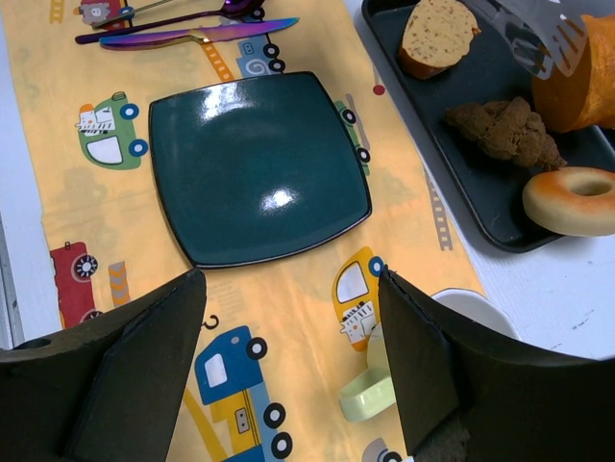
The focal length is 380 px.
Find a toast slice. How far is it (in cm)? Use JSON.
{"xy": [440, 31], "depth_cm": 42.6}
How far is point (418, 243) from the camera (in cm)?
36.5
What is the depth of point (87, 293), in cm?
31.3
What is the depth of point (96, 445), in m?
0.074
